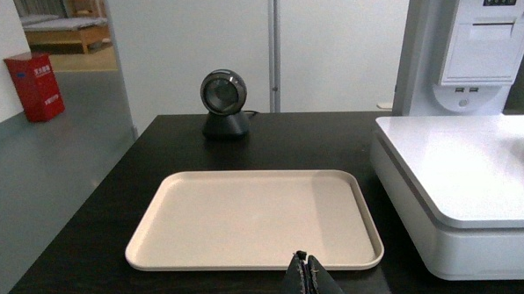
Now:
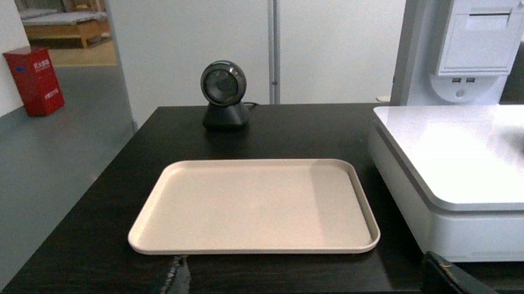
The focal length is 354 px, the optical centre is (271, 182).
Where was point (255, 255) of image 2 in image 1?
[255, 272]
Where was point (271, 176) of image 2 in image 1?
[271, 188]
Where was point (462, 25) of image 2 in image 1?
[466, 35]
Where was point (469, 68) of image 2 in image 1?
[472, 77]
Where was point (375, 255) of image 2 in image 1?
[379, 272]
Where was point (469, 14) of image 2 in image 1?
[473, 24]
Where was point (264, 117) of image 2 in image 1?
[264, 126]
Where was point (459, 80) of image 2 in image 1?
[462, 89]
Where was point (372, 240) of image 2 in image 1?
[375, 256]
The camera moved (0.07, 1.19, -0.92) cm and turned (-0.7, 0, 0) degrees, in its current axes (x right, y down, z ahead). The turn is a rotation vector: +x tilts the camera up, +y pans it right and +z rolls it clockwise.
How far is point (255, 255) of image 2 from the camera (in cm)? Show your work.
Same point in image 1: (255, 272)
Lens distortion: small
With the camera's turn undone = (255, 272) rotated by (0.7, 0, 0) degrees = (255, 267)
Parallax in y = 267 - 255 = 12 px
Pixels from centre = 267 - 182 = 85 px
Depth = (focal length * move down - pixels from centre * move ahead) / parallax = (354 * 1.19 - 85 * (-0.92)) / 12 = (421.26 - (-78.2)) / 12 = 499.46 / 12 = 41.6 cm
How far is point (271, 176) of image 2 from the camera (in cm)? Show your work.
Same point in image 1: (271, 188)
Lens distortion: small
With the camera's turn undone = (271, 188) rotated by (0.7, 0, 0) degrees = (271, 184)
Parallax in y = 184 - 176 = 8 px, too small to triangulate
Estimated depth ~ 55.6 cm
